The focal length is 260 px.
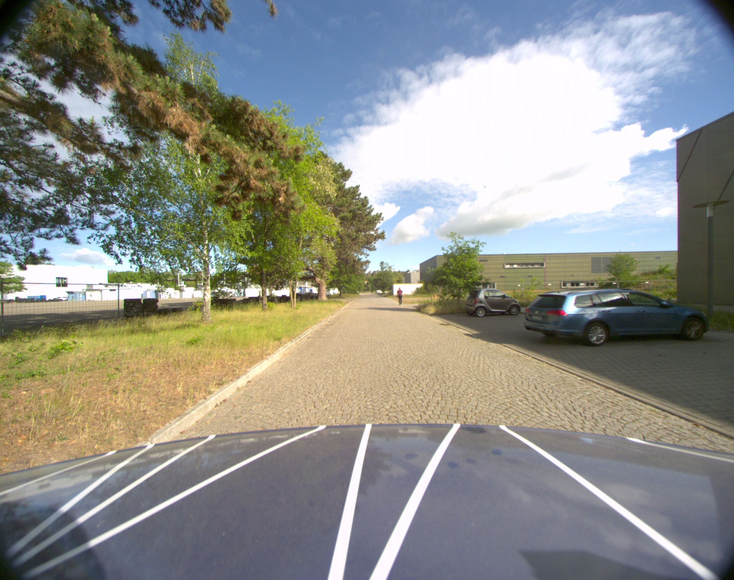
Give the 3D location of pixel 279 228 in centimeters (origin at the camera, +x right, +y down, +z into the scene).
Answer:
(-227, -159, 686)

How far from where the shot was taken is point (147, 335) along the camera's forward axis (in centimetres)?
825

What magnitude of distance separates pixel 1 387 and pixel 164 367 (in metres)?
1.82

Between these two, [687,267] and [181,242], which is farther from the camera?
[687,267]

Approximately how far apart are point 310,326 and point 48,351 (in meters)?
7.18

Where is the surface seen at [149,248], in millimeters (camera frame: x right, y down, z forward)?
(-8118, -1548, 9875)

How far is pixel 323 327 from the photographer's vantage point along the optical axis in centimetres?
1253

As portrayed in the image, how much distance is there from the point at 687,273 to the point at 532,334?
15.8 m

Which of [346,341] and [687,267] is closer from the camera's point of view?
[346,341]

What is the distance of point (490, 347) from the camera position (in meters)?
7.83

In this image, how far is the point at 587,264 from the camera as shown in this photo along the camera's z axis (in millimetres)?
68891

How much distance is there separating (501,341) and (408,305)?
1756cm

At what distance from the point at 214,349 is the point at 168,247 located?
802 centimetres

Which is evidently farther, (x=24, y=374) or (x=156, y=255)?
(x=156, y=255)

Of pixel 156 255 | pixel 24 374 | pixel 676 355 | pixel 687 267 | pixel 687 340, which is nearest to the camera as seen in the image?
pixel 24 374

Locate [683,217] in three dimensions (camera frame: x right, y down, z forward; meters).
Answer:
(18.74, -4.25, 15.30)

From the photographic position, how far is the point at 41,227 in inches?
279

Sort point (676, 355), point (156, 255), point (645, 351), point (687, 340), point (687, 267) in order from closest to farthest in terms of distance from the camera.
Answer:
1. point (676, 355)
2. point (645, 351)
3. point (687, 340)
4. point (156, 255)
5. point (687, 267)

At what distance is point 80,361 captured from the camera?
5.40 meters

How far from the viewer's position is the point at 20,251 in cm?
738

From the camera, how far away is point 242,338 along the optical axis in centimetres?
706

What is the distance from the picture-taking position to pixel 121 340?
7049 millimetres

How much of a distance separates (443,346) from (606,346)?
431cm
